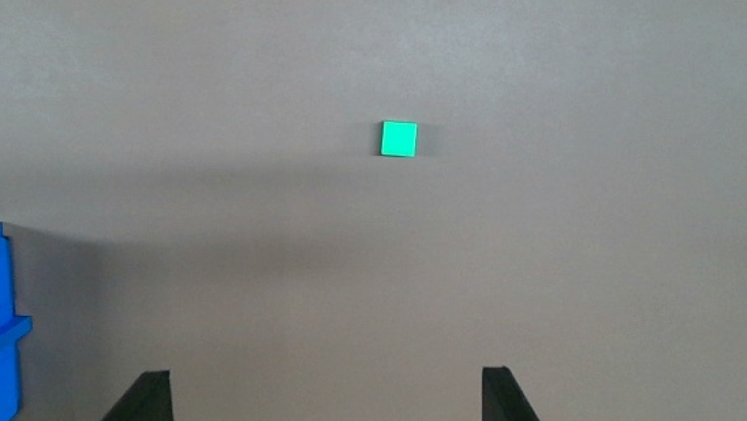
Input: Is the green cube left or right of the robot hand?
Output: right
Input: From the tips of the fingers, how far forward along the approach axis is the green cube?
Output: approx. 411 mm
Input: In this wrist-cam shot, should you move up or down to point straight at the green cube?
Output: up
